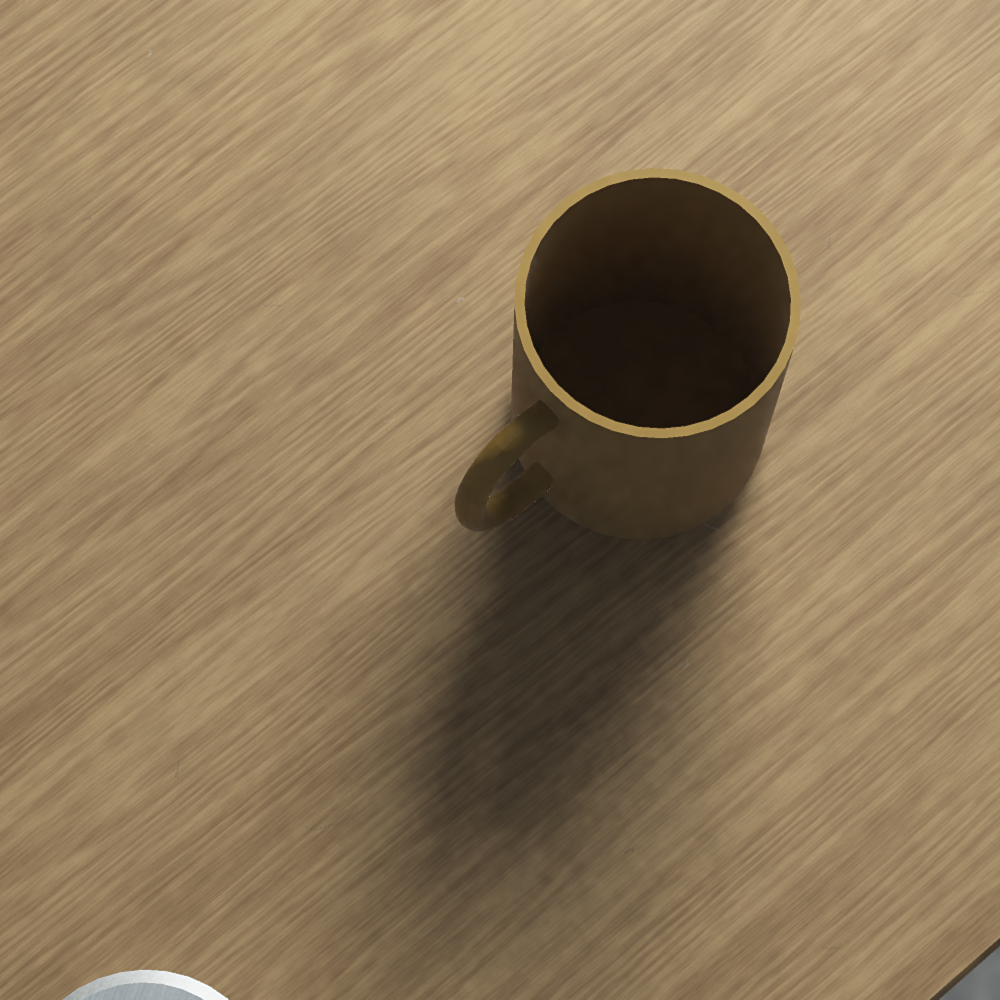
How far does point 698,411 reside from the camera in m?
0.992

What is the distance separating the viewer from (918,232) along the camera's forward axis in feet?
3.328

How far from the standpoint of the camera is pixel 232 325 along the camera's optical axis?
1003mm

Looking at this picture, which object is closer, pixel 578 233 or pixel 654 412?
pixel 578 233

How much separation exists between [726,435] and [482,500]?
0.255 feet

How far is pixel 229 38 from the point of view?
1033mm

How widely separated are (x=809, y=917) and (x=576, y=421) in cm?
18.7

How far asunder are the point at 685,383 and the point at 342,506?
122 millimetres

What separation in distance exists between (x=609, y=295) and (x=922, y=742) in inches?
7.14

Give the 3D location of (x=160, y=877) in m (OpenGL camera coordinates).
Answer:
(-0.109, -0.121, -0.951)

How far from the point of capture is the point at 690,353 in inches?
39.26

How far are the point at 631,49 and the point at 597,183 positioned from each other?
0.492 feet

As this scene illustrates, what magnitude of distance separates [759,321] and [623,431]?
0.097 m

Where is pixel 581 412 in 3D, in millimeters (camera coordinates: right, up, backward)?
(24, 26, -876)

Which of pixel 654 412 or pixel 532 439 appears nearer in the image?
pixel 532 439

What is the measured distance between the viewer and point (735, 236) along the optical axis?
918mm

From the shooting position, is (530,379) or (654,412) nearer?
(530,379)

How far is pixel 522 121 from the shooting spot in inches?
40.34

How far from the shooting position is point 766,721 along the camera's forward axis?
0.966 meters

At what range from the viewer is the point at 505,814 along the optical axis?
3.141ft

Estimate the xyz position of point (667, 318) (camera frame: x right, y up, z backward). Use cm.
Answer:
(5.7, 6.1, -100.1)
